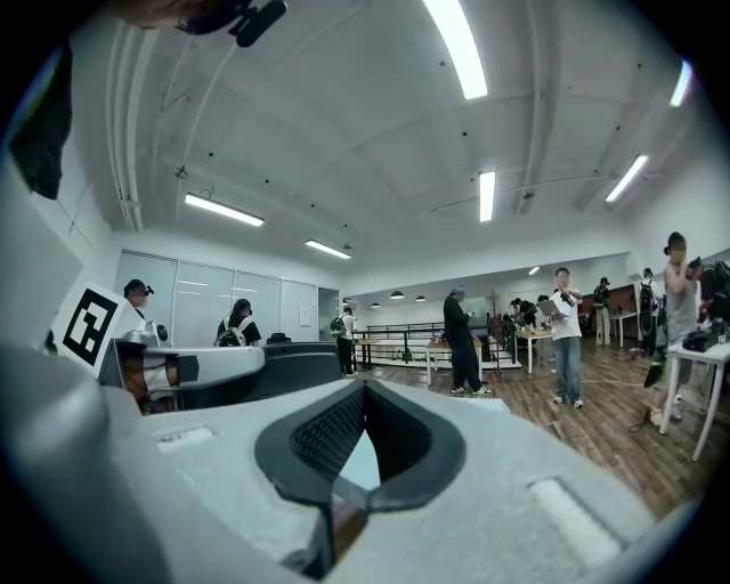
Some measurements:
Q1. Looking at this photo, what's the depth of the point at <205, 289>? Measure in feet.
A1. 7.9 feet or so.

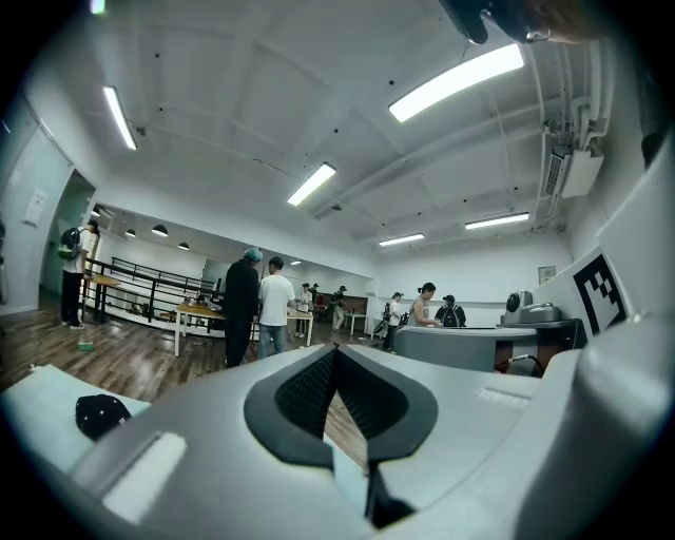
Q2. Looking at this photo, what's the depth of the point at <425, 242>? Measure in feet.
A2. 13.8 feet or so.

